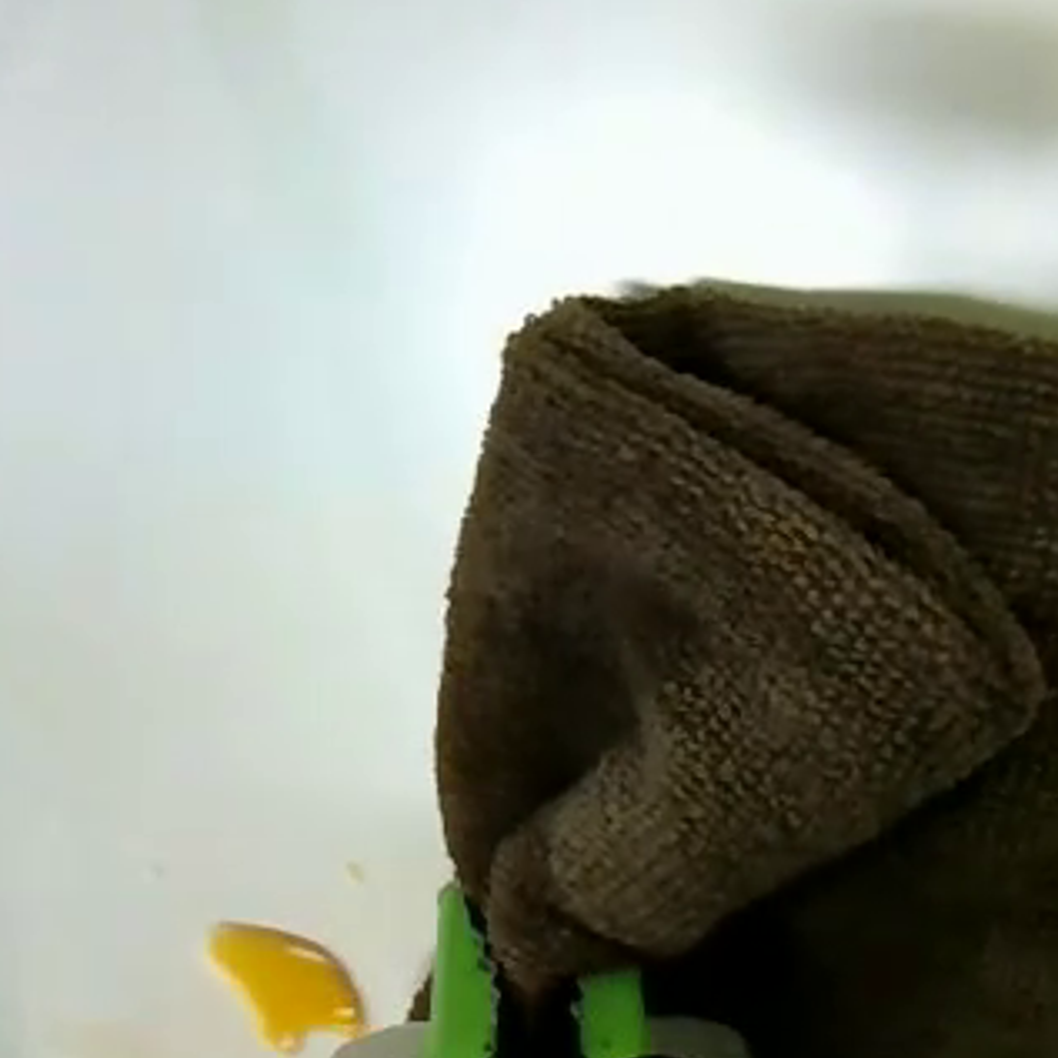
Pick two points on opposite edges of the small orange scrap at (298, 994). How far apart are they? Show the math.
True size ≈ 2.4 cm
Edges: (252, 924), (325, 1036)
Size in pixels = sqrt((325 - 252)^2 + (1036 - 924)^2) = 134 px
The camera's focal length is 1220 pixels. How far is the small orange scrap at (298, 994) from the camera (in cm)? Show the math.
Depth = focal length * true size / size in pixels = 1220 * 2.4 / 134 = 21.9 cm
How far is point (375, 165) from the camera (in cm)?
15.2
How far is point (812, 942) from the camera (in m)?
0.13
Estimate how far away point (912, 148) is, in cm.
12.3
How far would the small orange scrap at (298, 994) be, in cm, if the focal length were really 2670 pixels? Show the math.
Depth = focal length * true size / size in pixels = 2670 * 2.4 / 134 = 47.8 cm
